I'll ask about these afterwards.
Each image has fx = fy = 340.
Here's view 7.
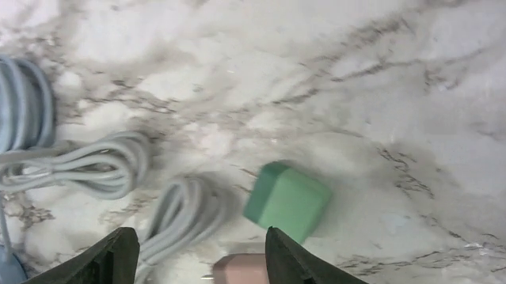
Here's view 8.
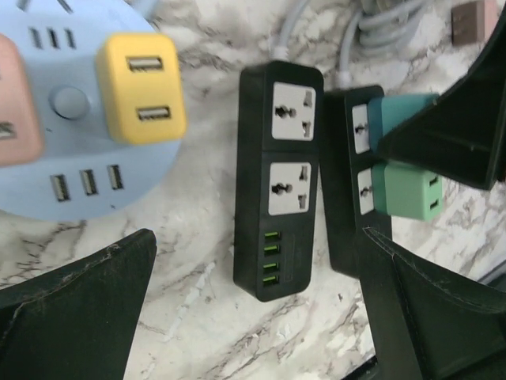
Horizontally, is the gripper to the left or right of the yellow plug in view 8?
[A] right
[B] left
[A]
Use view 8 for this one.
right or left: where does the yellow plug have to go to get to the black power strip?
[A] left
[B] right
[B]
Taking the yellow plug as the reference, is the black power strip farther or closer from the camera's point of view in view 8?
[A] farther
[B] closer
[A]
